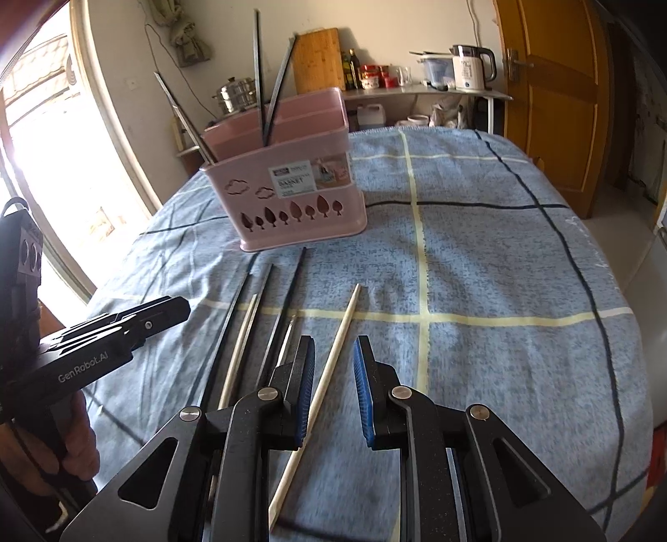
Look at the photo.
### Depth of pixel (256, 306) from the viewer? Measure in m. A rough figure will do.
That's 0.22 m.

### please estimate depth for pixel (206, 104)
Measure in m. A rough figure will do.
It's roughly 1.33 m from the lens.

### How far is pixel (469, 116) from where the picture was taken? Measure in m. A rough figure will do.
I'd estimate 1.08 m.

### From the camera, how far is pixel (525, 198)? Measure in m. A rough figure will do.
Around 0.24 m.

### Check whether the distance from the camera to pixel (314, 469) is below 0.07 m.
no

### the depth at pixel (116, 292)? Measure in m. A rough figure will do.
Its depth is about 0.31 m.

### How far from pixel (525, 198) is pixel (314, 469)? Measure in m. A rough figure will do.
0.35 m or so.

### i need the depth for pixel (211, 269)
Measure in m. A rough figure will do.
It's roughly 0.27 m from the lens.

